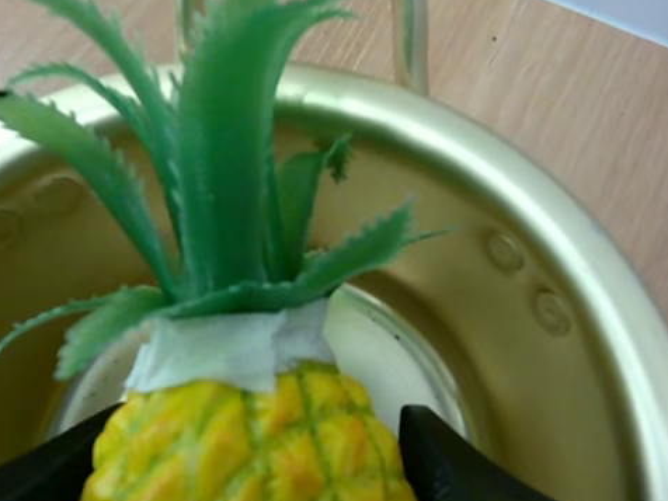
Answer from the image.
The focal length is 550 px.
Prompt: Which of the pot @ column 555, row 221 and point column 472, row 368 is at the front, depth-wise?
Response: The pot @ column 555, row 221.

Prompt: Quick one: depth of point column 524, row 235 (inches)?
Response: 3.9 in.

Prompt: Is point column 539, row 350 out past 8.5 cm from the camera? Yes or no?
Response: Yes.

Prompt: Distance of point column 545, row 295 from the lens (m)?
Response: 0.102 m.

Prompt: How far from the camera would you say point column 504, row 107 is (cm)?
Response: 19.4 cm.

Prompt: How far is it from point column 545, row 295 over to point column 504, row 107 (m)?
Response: 0.112 m.

